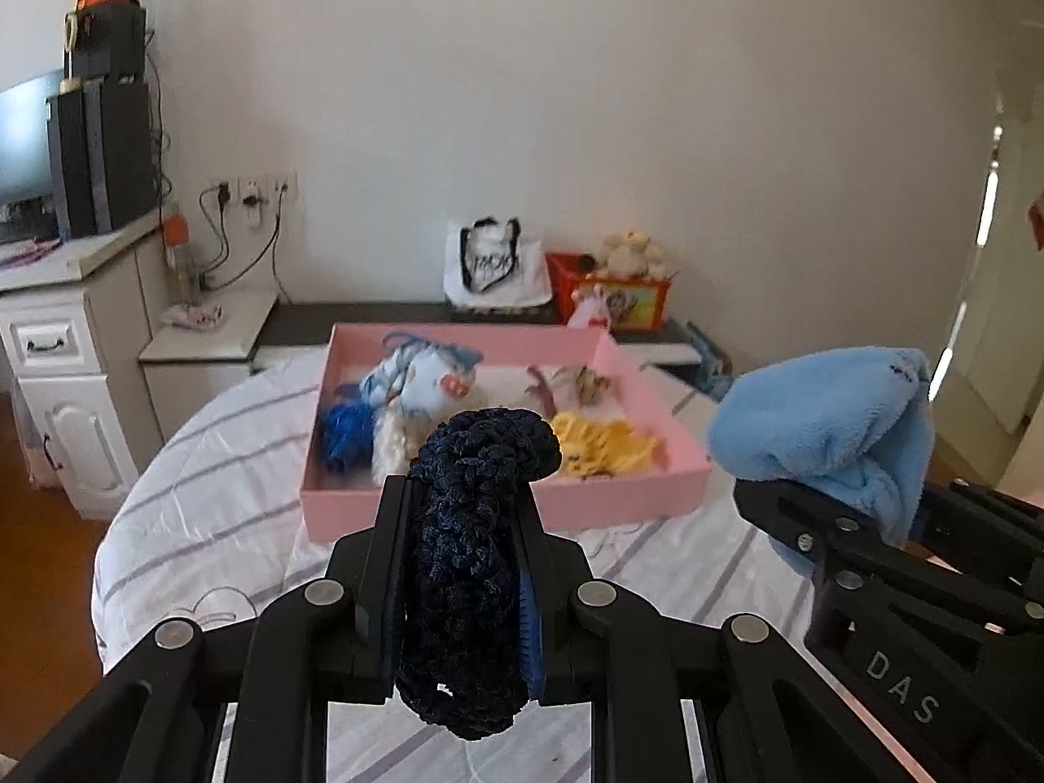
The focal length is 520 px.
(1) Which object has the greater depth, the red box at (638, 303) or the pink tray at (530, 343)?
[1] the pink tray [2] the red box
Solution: 2
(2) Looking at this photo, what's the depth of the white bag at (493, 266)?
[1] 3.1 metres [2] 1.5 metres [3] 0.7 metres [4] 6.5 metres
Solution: 2
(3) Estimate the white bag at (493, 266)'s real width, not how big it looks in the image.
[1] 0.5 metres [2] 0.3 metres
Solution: 2
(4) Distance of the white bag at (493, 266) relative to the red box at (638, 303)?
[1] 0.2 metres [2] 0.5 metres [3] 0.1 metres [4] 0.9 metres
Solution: 2
